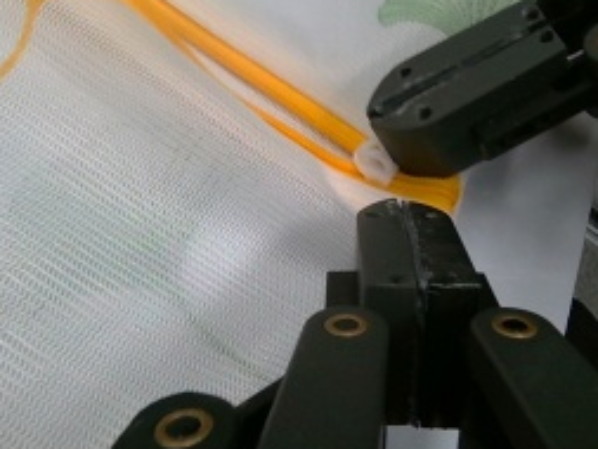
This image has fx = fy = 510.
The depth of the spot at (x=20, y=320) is 9 cm.
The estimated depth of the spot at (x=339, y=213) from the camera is 11 cm.
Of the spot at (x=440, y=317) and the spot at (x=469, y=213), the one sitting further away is the spot at (x=469, y=213).
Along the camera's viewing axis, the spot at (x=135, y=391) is 9 cm out.
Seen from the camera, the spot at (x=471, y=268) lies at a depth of 6 cm.
